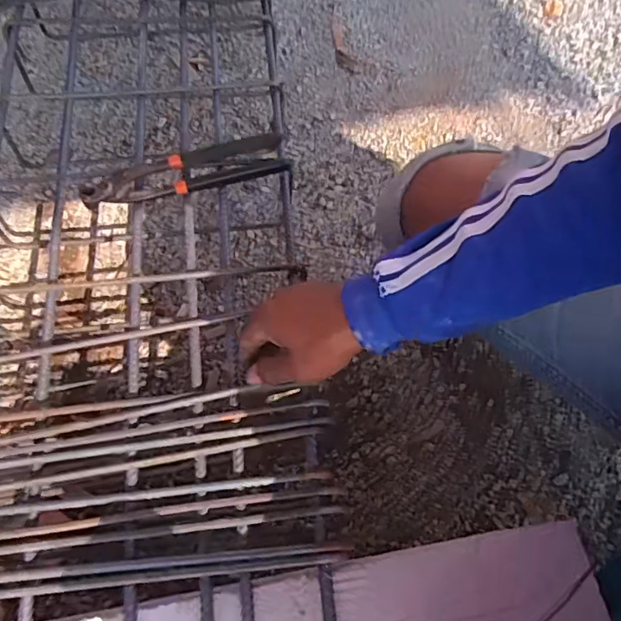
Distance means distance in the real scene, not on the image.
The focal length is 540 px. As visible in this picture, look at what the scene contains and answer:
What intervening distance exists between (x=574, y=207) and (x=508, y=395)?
41.0 cm

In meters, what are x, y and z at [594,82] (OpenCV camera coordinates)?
(0.479, -0.385, 0.914)

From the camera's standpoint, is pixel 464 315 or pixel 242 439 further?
pixel 242 439

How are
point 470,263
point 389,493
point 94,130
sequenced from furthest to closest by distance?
1. point 94,130
2. point 389,493
3. point 470,263

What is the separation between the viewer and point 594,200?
332 mm

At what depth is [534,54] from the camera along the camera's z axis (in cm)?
94.1

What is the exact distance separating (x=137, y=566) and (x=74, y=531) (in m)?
0.06

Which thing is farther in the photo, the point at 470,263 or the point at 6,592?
the point at 6,592

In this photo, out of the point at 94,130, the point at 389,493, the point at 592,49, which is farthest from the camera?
the point at 592,49

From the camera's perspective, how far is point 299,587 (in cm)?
43.3

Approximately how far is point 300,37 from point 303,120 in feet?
0.61

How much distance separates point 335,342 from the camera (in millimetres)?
401

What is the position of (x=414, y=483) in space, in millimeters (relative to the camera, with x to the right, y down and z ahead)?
(124, 208, 659)

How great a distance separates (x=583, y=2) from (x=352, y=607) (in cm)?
109.1

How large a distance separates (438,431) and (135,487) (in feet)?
1.27

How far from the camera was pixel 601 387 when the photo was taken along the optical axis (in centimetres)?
43.5

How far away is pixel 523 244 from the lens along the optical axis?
356 mm

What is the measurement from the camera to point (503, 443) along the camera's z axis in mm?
676

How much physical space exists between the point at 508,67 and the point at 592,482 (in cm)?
67.6

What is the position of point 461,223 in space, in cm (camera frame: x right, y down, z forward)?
(10.4, -6.0, 37.4)

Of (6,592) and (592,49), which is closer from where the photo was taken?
(6,592)

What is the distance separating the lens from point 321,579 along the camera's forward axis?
429mm

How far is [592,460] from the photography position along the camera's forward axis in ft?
2.18
